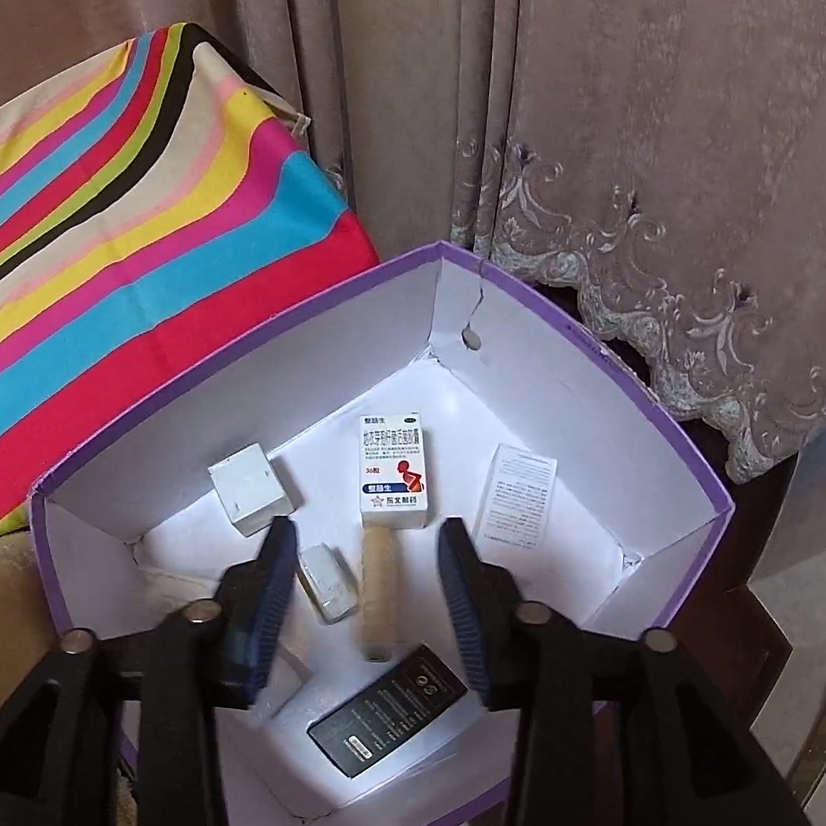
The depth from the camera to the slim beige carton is 251 millimetres.
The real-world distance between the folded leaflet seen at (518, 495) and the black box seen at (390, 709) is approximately 148 millimetres.
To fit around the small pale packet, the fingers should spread 31 millimetres.
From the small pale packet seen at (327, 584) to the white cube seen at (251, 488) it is 77 millimetres.
